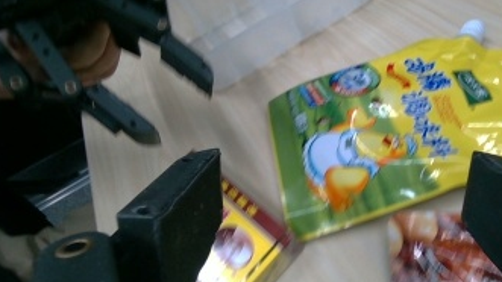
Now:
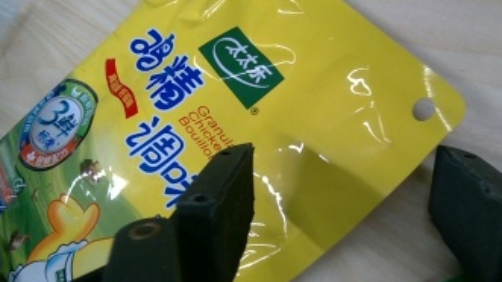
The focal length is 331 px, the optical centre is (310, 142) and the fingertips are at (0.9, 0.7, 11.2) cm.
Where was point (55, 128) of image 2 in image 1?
[353, 82]
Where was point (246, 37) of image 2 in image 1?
[475, 76]
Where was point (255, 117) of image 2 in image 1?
[472, 111]
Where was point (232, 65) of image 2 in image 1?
[466, 85]
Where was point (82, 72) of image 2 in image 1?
[374, 64]
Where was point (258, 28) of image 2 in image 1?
[483, 74]
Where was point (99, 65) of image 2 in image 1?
[384, 64]
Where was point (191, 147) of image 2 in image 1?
[434, 111]
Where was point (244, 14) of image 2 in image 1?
[476, 66]
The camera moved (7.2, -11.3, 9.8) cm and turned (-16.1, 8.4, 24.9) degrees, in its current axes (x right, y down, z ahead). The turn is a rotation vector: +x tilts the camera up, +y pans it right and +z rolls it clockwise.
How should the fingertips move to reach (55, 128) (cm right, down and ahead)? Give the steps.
In image 1: (353, 82)
Lens distortion: small
Corrected for the turn = (353, 82) rotated by (16.1, -8.4, -24.9) degrees = (254, -22)
Disparity in x = 254 - 55 = 199 px
Pixels from centre = 254 - 310 = -56 px
Depth = (focal length × move right - pixels from centre × move ahead) / disparity = (331 × 7.2 - (-56) × 9.8) / 199 = (2383.2 - (-548.8)) / 199 = 2932 / 199 = 14.7 cm
Right of the camera ≈ -11.5 cm
Down from the camera ≈ -0.6 cm
Offset = (right, down, depth) - fingertips = (-11.5, -0.6, 14.7) - (0.9, 0.7, 11.2) = (-12.4, -1.3, 3.5) cm
Between the fingers? no
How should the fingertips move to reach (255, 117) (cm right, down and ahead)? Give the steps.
In image 1: (472, 111)
Lens distortion: small
Corrected for the turn = (472, 111) rotated by (16.1, -8.4, -24.9) degrees = (380, -40)
Disparity in y = -40 - 117 = -157 px
Pixels from centre = -40 - 142 = -182 px
Depth = (focal length × move down - pixels from centre × move ahead) / disparity = (331 × (-11.3) - (-182) × 9.8) / (-157) = (-3740.3 - (-1783.6)) / (-157) = -1956.7 / (-157) = 12.5 cm
Right of the camera = (x - centre x) × depth / focal length = (255 - 310) × 12.5 / 331 = -2.1 cm
Down from the camera = (y - centre y) × depth / focal length = (117 - 142) × 12.5 / 331 = -0.9 cm
Offset = (right, down, depth) - fingertips = (-2.1, -0.9, 12.5) - (0.9, 0.7, 11.2) = (-3.0, -1.6, 1.3) cm
Between the fingers? no
